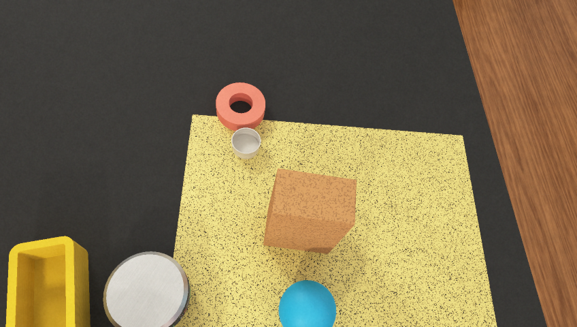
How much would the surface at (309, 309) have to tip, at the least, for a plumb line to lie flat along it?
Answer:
Approximately 82 deg
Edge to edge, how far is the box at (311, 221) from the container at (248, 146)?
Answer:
Approximately 7.1 cm
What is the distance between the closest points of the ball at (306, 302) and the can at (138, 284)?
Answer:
Approximately 9.7 cm
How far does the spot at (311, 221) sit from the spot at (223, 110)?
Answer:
Approximately 22.5 cm
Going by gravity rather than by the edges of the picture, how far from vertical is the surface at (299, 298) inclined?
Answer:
Approximately 60 deg
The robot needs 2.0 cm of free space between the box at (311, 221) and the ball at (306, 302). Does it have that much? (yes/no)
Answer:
Yes
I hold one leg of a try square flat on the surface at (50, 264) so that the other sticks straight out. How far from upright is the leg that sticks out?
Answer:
Approximately 0 deg
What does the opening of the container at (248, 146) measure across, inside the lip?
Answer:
Approximately 3.5 cm
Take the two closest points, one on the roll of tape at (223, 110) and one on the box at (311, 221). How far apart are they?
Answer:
Approximately 11.3 cm
